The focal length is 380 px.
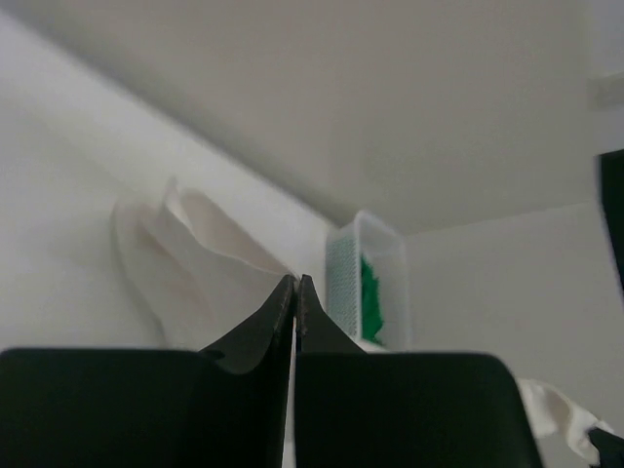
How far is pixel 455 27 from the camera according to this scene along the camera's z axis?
44.4 cm

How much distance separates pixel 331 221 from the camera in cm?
97.4

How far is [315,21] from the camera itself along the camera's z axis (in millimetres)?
439

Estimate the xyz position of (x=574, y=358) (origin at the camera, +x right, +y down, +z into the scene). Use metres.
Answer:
(0.537, 0.247, 0.774)

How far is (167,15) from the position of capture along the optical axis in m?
0.437

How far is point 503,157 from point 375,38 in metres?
0.367

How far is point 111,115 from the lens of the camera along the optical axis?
21.53 inches

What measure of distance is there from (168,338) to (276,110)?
37.6cm

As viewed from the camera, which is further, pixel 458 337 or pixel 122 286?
pixel 458 337

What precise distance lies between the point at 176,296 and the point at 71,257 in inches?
5.91

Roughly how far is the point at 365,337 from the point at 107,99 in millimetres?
709

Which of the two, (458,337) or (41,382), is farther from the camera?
(458,337)

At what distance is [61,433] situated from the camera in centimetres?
3.0

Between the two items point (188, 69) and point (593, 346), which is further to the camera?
point (593, 346)

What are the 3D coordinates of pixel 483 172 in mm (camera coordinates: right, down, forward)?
(330, -126, 735)

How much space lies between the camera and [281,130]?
0.631 meters

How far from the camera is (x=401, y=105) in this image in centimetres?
56.7

